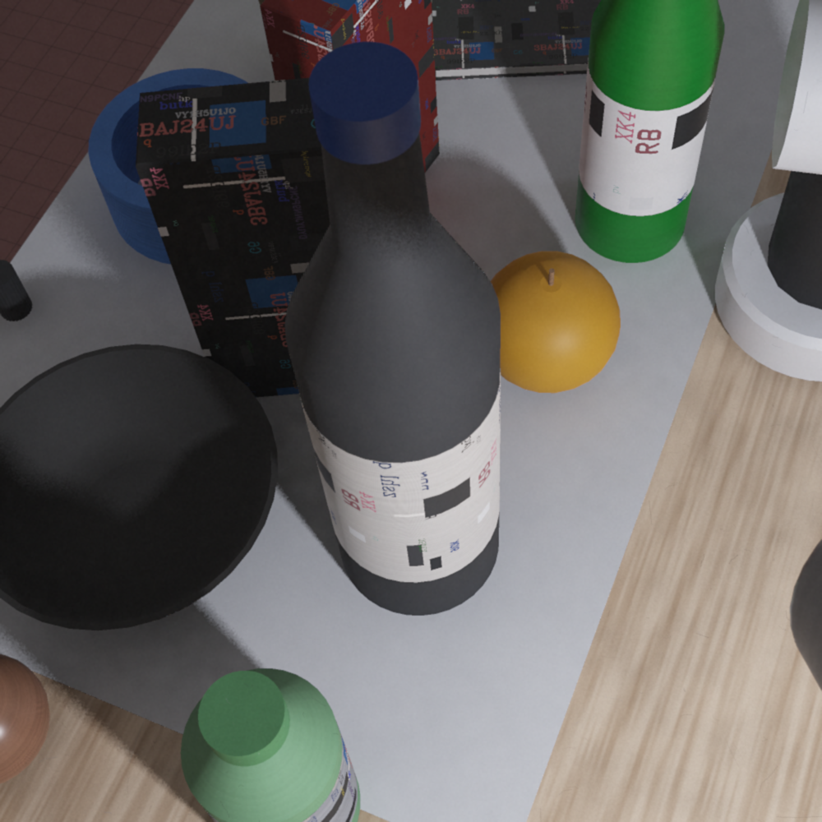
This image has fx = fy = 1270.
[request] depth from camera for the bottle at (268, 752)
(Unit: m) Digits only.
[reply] 0.437
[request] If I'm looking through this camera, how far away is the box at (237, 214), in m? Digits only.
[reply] 0.528
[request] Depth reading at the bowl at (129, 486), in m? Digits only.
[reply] 0.627
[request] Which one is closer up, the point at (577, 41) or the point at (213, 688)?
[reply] point at (213, 688)
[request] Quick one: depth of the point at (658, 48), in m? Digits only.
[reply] 0.557
